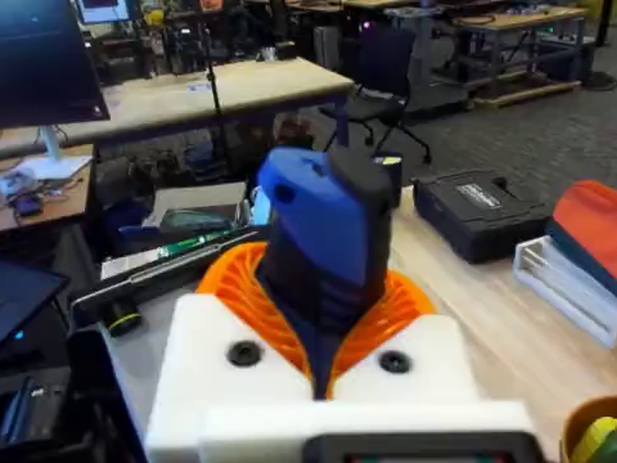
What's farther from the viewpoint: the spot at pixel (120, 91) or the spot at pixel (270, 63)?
spot at pixel (270, 63)
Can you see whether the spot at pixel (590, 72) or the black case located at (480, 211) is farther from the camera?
spot at pixel (590, 72)
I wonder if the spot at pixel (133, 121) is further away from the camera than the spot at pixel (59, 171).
yes
